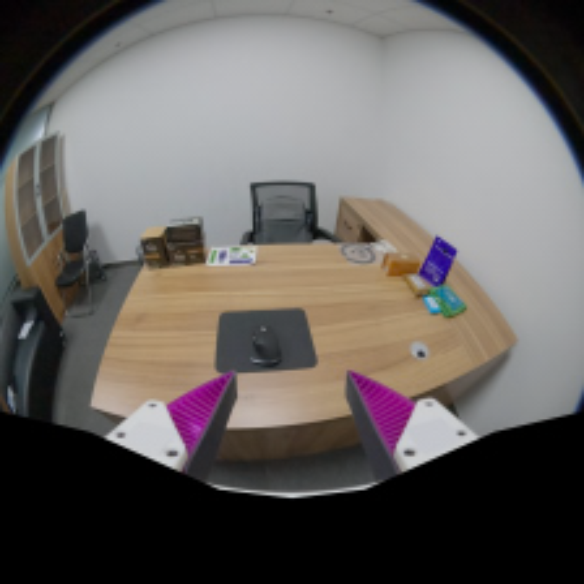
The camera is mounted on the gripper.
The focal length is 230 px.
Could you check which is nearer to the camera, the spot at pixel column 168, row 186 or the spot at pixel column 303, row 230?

spot at pixel column 303, row 230

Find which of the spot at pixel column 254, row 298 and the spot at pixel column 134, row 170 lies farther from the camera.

spot at pixel column 134, row 170

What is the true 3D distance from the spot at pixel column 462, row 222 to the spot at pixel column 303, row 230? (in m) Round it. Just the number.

1.0

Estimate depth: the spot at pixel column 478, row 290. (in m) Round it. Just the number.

0.9

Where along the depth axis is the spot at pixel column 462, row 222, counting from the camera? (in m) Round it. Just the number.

1.0

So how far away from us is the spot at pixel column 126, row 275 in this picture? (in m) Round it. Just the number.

1.9

